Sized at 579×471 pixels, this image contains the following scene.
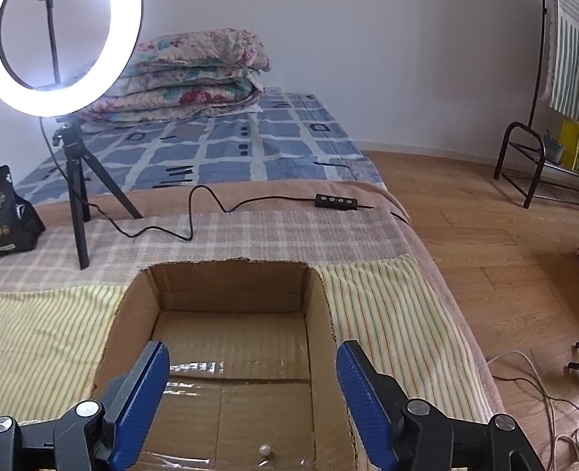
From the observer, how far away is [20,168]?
2.291 feet

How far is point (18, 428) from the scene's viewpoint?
4.8 centimetres

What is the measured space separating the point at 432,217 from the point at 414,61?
87.0 centimetres

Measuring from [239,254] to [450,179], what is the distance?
1.412 m

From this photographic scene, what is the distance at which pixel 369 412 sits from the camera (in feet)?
0.258

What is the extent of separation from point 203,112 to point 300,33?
0.691 metres

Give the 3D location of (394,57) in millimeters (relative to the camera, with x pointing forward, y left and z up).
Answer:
(1370, -554, 908)

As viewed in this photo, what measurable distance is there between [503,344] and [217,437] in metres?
0.772

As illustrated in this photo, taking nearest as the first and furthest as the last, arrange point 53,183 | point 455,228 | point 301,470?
1. point 301,470
2. point 53,183
3. point 455,228

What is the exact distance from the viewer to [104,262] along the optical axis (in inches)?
14.86

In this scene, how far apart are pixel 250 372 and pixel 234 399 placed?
0.092 ft

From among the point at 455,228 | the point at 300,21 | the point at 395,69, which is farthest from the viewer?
the point at 395,69

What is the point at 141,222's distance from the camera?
458 mm

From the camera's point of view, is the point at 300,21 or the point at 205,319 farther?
the point at 300,21

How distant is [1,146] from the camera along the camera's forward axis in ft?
1.966

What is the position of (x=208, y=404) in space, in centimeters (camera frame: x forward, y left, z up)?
(22.8, 6.4, -13.9)

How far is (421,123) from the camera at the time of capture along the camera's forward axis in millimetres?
1588

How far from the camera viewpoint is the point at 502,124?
155.4cm

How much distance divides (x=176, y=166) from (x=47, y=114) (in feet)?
1.282

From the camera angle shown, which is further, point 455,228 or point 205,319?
point 455,228

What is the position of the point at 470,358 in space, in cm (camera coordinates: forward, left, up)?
(26.8, -19.0, -11.9)

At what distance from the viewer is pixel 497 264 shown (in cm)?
91.9

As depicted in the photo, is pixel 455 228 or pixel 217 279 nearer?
pixel 217 279
